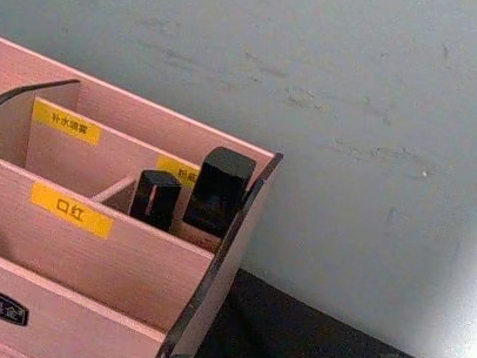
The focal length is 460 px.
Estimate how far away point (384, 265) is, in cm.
41.6
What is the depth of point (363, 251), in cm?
41.6
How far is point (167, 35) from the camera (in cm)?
40.1
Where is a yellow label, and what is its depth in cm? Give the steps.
Pixel: (46, 197)
Edges: (31, 190), (110, 230)
Size in the image = sqrt((110 - 31)^2 + (230 - 190)^2) = 89 px
Real size ≈ 5.1 cm
Distance from the camera = focal length * real size / size in the image = 460 * 5.1 / 89 = 26.4 cm
